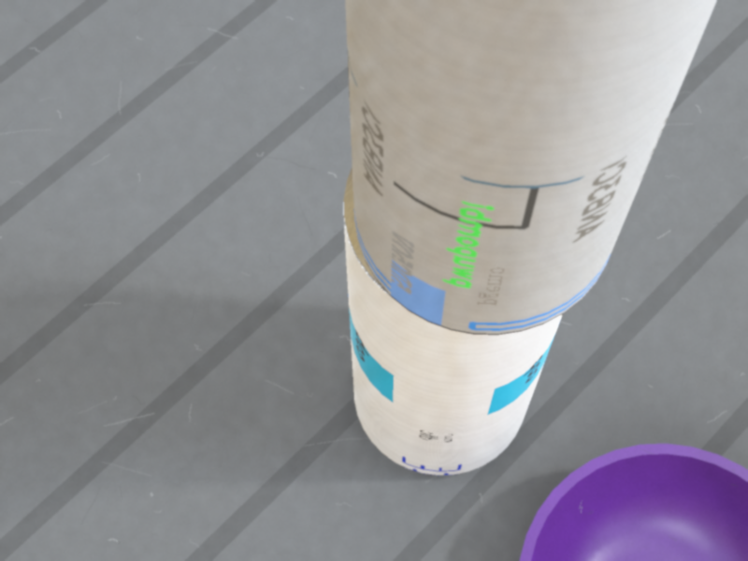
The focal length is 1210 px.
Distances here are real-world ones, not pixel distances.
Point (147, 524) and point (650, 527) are 149 millimeters apart.
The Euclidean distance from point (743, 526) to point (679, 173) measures 123 millimeters.
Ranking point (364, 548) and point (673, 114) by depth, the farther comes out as point (673, 114).
